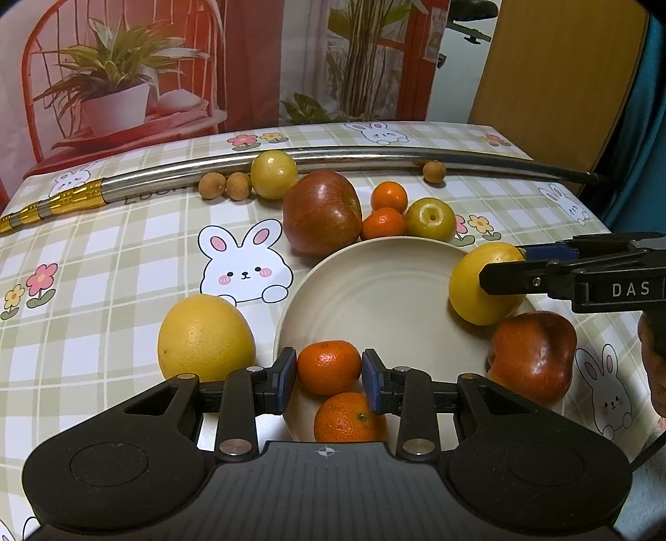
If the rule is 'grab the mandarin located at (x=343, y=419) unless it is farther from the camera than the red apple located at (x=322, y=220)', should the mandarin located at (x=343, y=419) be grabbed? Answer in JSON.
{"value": "yes"}
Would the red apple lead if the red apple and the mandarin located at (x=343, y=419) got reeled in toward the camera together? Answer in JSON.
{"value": "no"}
